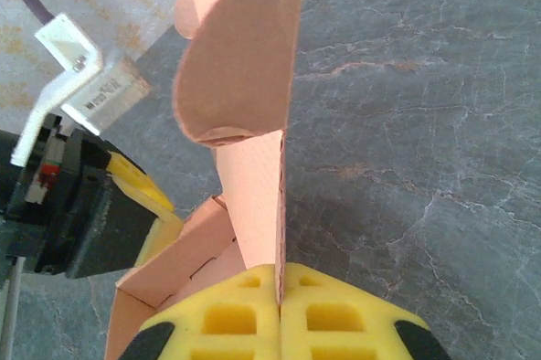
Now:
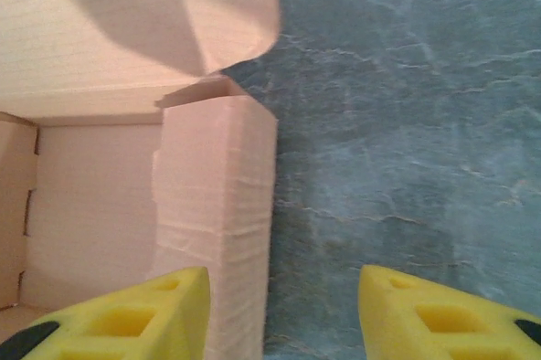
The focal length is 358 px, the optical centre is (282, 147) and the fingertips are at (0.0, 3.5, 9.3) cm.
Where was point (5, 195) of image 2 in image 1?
[199, 246]
